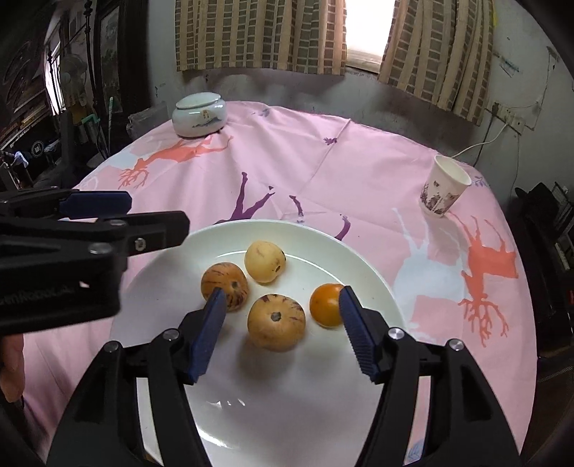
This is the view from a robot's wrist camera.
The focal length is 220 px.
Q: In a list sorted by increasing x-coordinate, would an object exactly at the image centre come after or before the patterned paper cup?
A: Before.
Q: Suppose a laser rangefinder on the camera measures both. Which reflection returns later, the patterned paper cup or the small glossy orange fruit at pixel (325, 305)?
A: The patterned paper cup.
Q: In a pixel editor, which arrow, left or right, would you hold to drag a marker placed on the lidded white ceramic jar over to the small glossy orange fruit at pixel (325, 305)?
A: Right.
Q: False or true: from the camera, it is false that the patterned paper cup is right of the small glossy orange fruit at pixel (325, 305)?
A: False.
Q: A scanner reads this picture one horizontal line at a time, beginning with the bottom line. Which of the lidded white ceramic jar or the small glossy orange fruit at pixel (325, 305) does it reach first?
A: The small glossy orange fruit.
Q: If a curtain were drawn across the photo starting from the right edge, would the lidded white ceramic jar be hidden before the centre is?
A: No.
